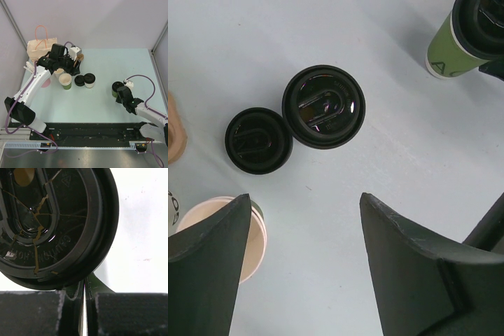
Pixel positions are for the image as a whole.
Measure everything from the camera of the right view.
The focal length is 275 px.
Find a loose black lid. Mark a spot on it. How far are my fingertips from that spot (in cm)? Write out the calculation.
Where the fingertips would meet: at (307, 201), depth ≈ 14.9 cm
Loose black lid: at (260, 140), depth ≈ 35.3 cm
Forward = object depth - fingertip depth = 35.3 - 14.9 = 20.4 cm
Right of the fingertips ≈ -6.3 cm
Down from the fingertips ≈ -5.4 cm
Distance = sqrt(forward^2 + right^2 + down^2) = sqrt(20.4^2 + (-6.3)^2 + (-5.4)^2) = 22.0 cm
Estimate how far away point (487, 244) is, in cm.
41.7
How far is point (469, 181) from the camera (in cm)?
41.8
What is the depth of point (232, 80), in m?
0.389
